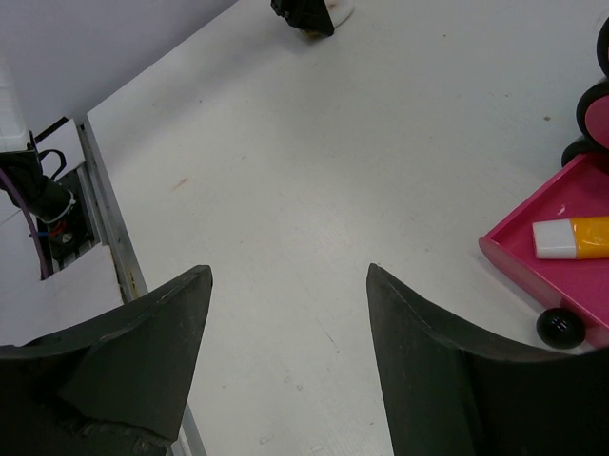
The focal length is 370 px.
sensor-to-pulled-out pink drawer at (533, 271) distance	28 cm
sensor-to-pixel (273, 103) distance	58 cm
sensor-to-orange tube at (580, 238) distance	29 cm
